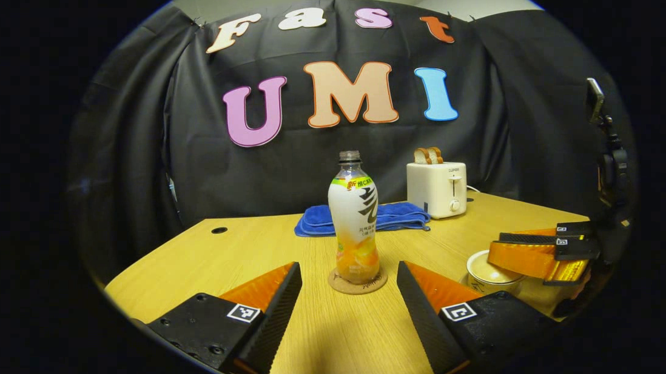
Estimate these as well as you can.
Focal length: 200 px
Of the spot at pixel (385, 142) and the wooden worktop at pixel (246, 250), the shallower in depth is the wooden worktop at pixel (246, 250).
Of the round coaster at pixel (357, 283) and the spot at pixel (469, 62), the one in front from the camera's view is the round coaster at pixel (357, 283).
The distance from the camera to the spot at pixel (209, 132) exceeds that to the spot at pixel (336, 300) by 45.0cm.
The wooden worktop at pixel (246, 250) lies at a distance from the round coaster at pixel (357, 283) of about 27.7cm.
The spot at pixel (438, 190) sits 46.8cm from the camera.
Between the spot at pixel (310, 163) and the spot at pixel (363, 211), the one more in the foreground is the spot at pixel (363, 211).
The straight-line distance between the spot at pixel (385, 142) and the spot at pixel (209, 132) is 73.8cm.
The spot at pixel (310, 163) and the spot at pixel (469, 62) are 102.0cm apart.
